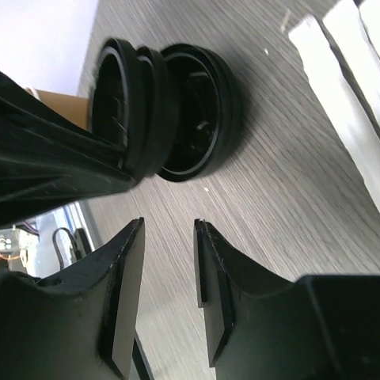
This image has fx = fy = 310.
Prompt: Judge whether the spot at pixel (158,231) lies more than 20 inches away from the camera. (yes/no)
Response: no

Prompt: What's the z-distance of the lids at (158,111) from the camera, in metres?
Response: 0.159 metres

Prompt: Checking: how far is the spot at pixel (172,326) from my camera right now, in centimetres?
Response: 29.5 centimetres

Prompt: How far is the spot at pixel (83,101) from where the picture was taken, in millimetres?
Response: 291 millimetres

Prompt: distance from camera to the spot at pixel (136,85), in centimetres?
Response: 15.4 centimetres

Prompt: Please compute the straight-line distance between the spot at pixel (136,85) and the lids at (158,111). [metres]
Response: 0.017 metres

